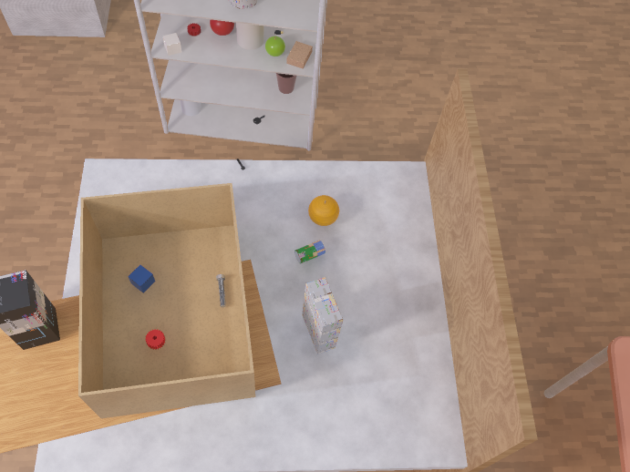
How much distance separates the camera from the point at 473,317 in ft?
3.983

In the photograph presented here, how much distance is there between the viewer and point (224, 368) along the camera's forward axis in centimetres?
130.6

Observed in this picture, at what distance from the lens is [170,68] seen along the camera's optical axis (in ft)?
7.473

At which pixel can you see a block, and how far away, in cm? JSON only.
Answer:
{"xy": [141, 279], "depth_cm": 134.8}

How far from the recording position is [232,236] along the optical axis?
1451 millimetres

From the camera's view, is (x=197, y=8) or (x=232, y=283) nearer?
(x=232, y=283)

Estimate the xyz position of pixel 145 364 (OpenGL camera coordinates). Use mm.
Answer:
(-342, -258, -1300)

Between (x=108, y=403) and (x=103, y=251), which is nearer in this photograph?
(x=108, y=403)

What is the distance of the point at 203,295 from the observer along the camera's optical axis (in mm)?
1379

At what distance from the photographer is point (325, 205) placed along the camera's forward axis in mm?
1435

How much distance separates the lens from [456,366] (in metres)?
1.325

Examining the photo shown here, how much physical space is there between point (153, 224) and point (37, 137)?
118.6 cm

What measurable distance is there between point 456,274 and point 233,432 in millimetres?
545

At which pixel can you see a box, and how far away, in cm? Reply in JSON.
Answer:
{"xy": [22, 310], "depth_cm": 115.6}

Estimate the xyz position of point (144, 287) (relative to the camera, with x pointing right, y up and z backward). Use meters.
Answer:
(-0.359, -0.108, -1.359)

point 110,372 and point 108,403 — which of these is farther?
point 110,372

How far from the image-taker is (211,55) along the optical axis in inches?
81.41

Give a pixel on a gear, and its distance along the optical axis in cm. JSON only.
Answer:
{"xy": [157, 336], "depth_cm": 130.9}

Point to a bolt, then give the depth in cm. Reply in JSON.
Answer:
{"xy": [222, 289], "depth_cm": 137.3}

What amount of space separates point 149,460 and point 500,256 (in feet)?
2.459

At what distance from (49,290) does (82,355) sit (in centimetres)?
102.5
